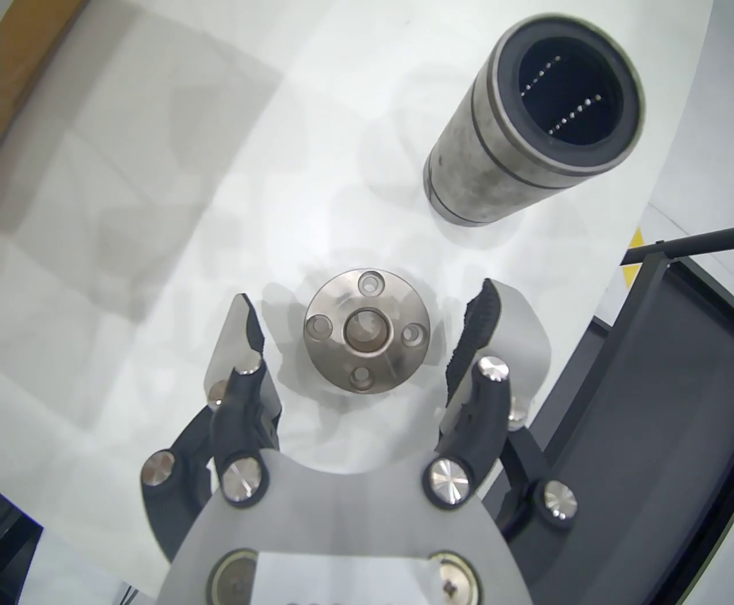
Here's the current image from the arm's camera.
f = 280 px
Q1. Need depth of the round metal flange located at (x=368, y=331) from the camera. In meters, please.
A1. approx. 0.114 m

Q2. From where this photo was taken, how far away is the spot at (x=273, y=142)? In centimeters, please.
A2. approx. 13.9 cm

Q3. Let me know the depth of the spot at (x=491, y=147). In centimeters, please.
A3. approx. 8.1 cm

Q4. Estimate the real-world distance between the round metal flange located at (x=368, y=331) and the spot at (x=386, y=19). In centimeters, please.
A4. approx. 16.7 cm

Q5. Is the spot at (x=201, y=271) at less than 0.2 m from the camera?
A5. yes

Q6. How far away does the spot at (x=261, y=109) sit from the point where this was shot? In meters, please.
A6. approx. 0.138 m

